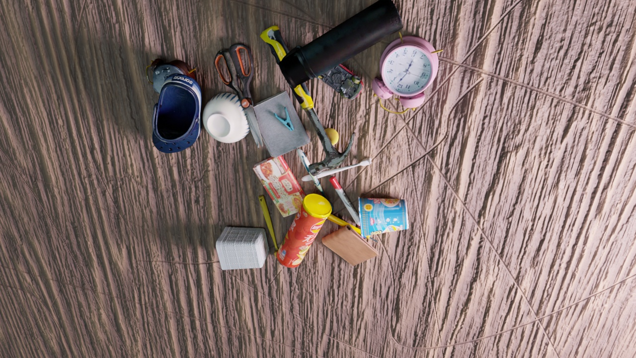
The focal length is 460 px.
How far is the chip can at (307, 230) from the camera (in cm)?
112.3
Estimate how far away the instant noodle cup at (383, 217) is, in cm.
106.3
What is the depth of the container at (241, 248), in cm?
119.4
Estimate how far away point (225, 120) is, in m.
1.011
